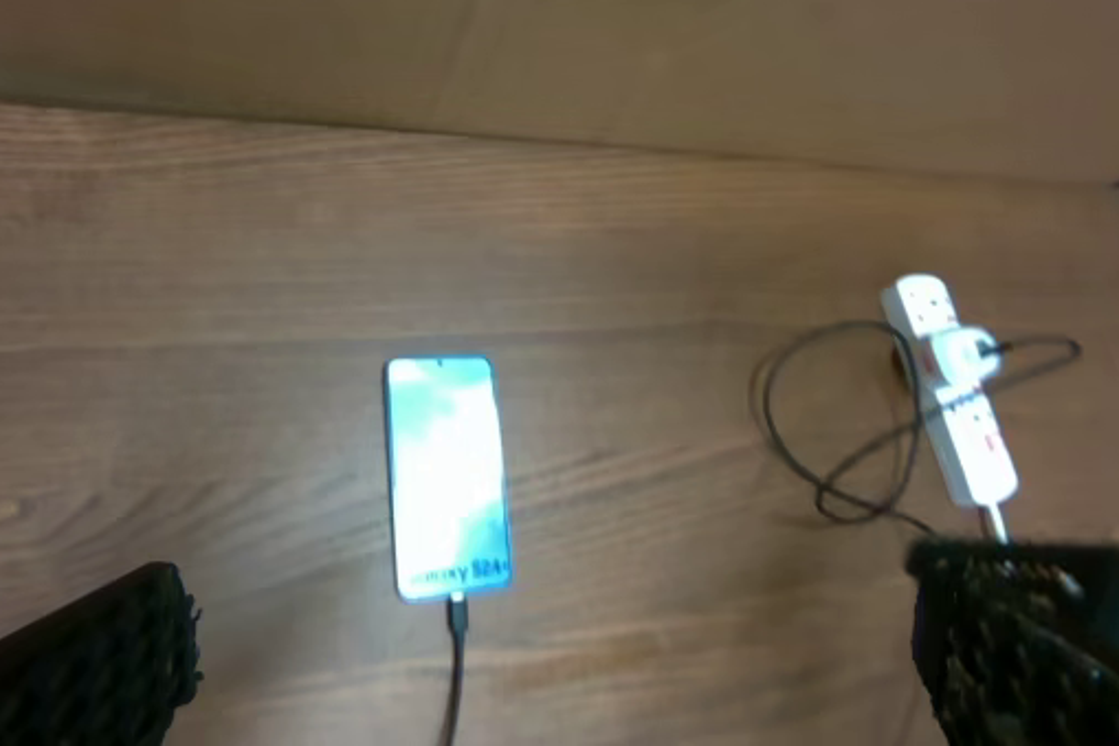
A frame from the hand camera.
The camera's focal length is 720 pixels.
Before I do anything, I need to know how wide the phone located at <442, 412> is.
Answer: In reality, the phone located at <442, 412> is 3.0 inches wide.
